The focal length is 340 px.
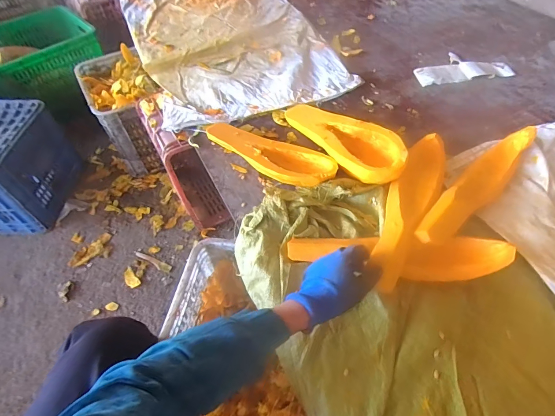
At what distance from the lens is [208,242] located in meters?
0.778

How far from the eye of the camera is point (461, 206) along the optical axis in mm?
645

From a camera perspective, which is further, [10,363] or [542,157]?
[10,363]

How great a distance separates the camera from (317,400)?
1.626 ft

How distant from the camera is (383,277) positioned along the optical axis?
561 millimetres

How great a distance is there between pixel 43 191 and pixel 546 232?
4.659ft

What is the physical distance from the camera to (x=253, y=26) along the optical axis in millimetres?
1235

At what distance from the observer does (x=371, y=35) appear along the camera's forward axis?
116.2 cm

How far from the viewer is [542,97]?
34.61 inches

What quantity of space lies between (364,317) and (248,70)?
0.843 meters

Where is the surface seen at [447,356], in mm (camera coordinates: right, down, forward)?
(260, 226, 498)

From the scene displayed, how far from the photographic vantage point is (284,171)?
2.343 ft

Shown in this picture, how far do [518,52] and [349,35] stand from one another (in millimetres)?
522

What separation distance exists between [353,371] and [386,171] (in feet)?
1.200

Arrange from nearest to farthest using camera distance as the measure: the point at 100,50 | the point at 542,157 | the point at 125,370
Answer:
1. the point at 125,370
2. the point at 542,157
3. the point at 100,50

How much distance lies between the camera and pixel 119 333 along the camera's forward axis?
48.5 centimetres

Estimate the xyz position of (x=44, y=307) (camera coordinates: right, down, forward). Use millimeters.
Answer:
(-672, 290, 1023)

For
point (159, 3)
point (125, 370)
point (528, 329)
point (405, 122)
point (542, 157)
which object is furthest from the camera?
point (159, 3)

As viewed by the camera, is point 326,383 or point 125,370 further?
point 326,383

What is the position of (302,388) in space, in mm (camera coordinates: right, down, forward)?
(40, 278, 517)

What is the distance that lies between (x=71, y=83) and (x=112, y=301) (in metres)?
1.109

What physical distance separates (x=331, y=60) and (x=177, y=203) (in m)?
0.723

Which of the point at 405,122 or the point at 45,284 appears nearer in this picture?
the point at 405,122
